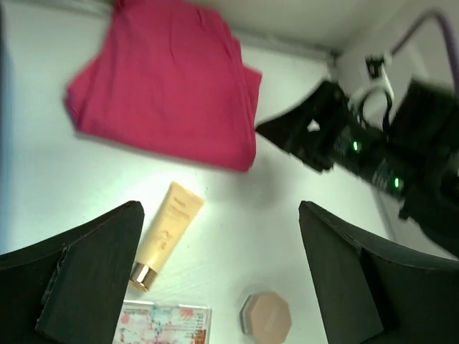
Which way, left or right, should the small patterned box at x=165, y=326 be dragged across the image to reach the round tan compact at x=267, y=317? Format: JSON
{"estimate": "right"}

In the picture, would the folded pink garment at x=168, y=79 be moved right or left to get to the round tan compact at x=267, y=317? Format: JSON
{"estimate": "right"}

If the robot picked up the cream tube at x=166, y=233, which way would it have to carry it in the image to reach the folded pink garment at x=168, y=79, down or up? Format: JSON
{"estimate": "up"}

In the wrist camera image, does the cream tube at x=166, y=233 need to be moved right or left to be at the round tan compact at x=267, y=317? Format: JSON
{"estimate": "right"}

Compared to the round tan compact at x=267, y=317, which way vertically is the cream tube at x=166, y=233 in the image, down or up? Format: JSON
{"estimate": "up"}

Is the cream tube at x=166, y=233 over 66 millimetres wide? Format: JSON
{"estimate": false}

